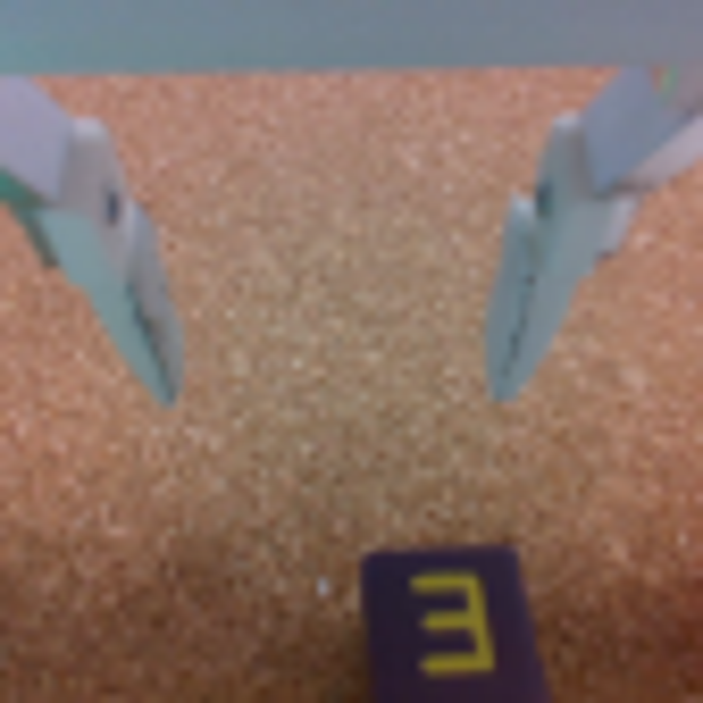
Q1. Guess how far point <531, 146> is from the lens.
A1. 351 mm from the camera.

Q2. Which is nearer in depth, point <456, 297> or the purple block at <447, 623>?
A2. Going with the purple block at <447, 623>.

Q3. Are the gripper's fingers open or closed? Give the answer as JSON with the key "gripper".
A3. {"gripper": "open"}

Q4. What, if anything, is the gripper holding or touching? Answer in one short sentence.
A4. The gripper isn't holding or touching anything.

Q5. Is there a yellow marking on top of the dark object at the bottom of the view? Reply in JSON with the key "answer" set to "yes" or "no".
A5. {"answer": "yes"}

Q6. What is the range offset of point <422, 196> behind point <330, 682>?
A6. Point <422, 196> is 121 mm farther back.

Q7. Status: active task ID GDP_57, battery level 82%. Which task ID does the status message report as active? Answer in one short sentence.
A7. The active task ID is GDP_57.

